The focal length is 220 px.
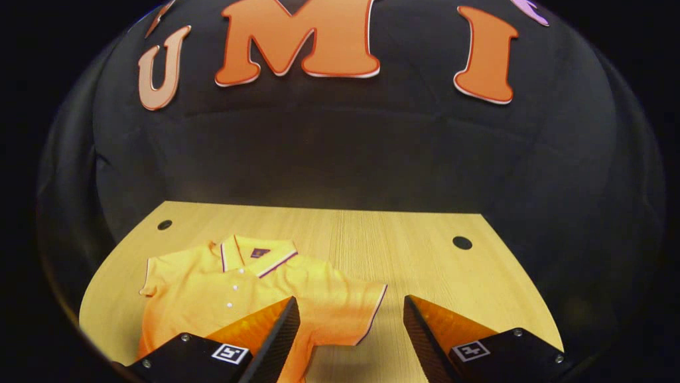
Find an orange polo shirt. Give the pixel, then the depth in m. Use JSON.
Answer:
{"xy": [232, 288], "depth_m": 0.309}

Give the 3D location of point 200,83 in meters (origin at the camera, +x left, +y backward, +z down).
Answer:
(0.348, -0.384, -0.314)

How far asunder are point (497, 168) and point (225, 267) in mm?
701

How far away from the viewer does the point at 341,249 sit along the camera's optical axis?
1.420 feet

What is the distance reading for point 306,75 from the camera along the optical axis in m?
0.379

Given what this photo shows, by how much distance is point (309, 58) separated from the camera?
35.4cm

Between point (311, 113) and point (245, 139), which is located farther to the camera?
point (245, 139)

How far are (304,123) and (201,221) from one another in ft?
1.369

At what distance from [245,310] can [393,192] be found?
0.450 metres

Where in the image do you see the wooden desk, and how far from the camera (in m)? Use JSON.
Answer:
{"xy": [398, 243], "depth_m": 0.450}

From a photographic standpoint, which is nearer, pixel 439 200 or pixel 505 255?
pixel 505 255

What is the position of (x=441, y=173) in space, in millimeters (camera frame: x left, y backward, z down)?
(-253, -490, -55)

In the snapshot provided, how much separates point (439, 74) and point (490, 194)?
0.400 meters

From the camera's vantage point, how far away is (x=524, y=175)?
0.439m

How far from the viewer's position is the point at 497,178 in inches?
18.53

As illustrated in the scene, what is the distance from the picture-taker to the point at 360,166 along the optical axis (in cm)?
50.2

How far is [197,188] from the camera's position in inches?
22.50

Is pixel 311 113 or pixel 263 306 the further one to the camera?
pixel 311 113

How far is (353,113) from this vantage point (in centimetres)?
42.5
